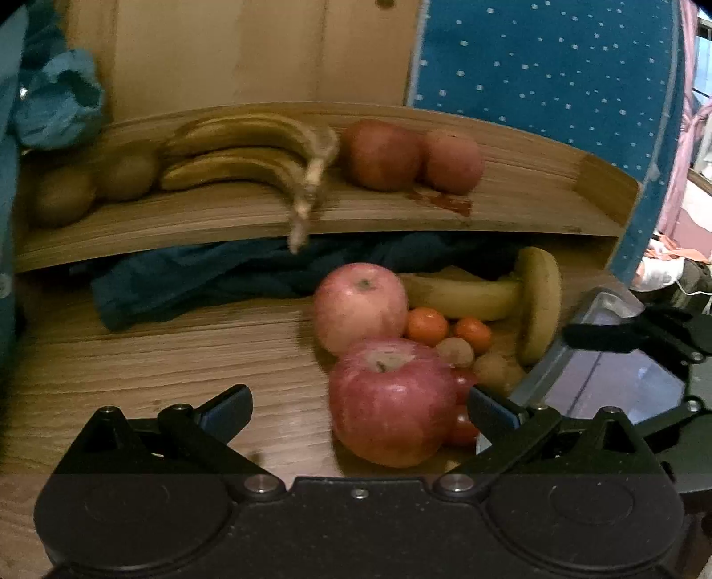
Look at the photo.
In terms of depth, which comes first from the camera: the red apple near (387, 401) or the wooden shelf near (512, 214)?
red apple
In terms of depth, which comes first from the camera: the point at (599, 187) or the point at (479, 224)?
point at (479, 224)
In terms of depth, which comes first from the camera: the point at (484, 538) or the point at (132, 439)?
point at (484, 538)
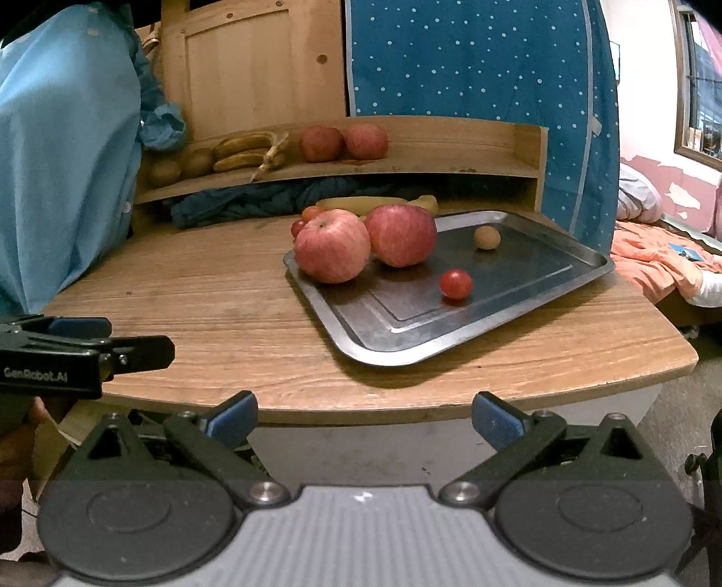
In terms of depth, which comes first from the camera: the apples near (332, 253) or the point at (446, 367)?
point at (446, 367)
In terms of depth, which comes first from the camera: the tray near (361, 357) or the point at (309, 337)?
tray near (361, 357)
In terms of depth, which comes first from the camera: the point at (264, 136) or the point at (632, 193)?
point at (264, 136)
